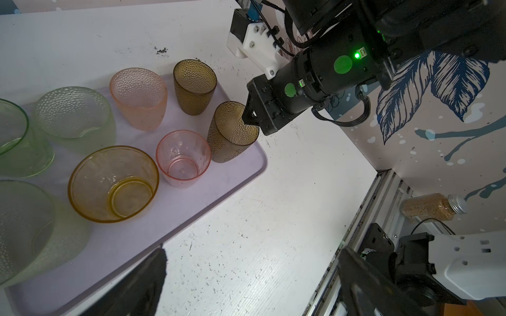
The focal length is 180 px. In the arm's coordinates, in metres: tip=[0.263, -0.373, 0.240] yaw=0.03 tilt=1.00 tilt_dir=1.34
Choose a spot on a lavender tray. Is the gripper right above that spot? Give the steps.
Lavender tray: pixel (232, 178)
Going straight down, the gripper lands at: (197, 255)
Error right in the image ≈ 0.051 m
Error up in the image ≈ 0.126 m
Image right, in the arm's axes = (cos(yaw), sin(yaw)) = (cos(0.03), sin(0.03)) = (1.000, 0.030)
Image up, in the arm's axes = (-sin(yaw), cos(yaw)) = (-0.030, 1.000)
Move = error right × image right + error up × image up = 0.051 × (1.000, 0.030) + 0.126 × (-0.030, 1.000) = (0.047, 0.128) m
Goal = tip + move = (0.263, -0.373) + (0.047, 0.128) = (0.310, -0.245) m
Length of the move = √(0.047² + 0.128²) = 0.136 m
Lined up (within 0.02 m)? 0.136 ≥ 0.02, so no
